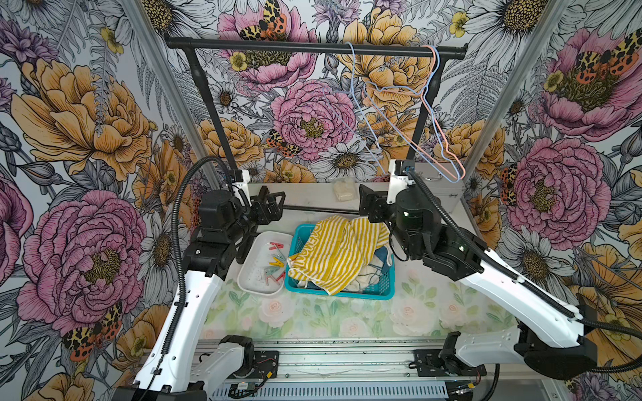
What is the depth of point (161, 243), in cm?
86.0
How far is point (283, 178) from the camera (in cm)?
125.3
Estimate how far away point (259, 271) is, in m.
0.942
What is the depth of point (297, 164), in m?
1.186
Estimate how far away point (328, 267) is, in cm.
81.1
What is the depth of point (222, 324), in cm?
82.6
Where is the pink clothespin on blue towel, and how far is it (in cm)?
(271, 276), 92.1 cm
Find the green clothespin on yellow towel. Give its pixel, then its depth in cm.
(268, 271), 92.7 cm
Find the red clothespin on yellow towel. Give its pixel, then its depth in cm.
(280, 278), 91.9 cm
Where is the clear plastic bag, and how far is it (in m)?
(344, 187), 1.230 m
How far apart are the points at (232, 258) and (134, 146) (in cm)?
51.5
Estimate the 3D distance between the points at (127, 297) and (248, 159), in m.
0.681
